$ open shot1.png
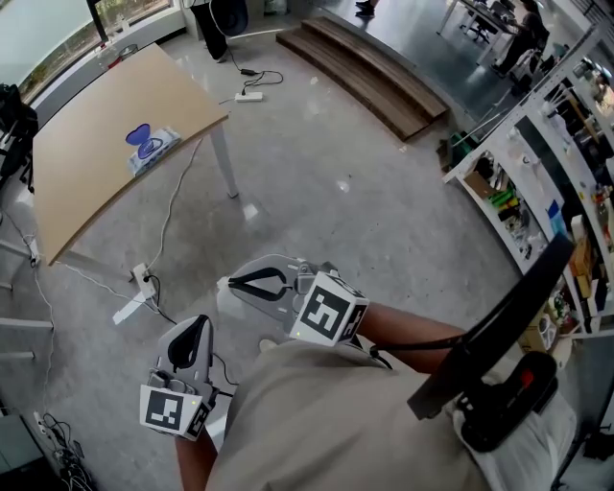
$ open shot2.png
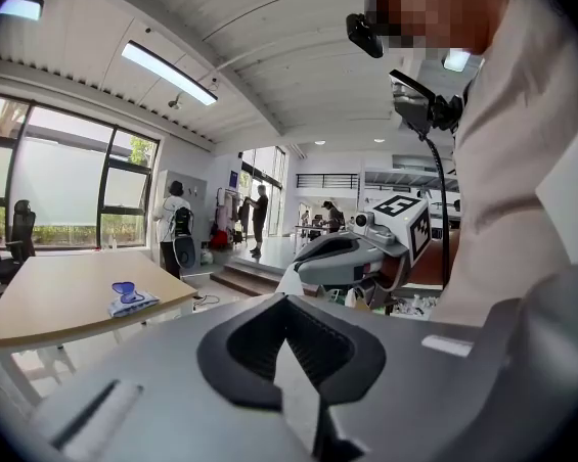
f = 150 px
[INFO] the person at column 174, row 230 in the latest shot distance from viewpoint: 1.99 m
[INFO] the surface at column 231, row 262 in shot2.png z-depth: 3.41 m
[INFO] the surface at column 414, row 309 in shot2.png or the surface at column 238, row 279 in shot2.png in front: the surface at column 414, row 309 in shot2.png
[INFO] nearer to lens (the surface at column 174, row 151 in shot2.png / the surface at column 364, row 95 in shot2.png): the surface at column 364, row 95 in shot2.png
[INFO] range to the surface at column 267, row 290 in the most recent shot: 2.45 m
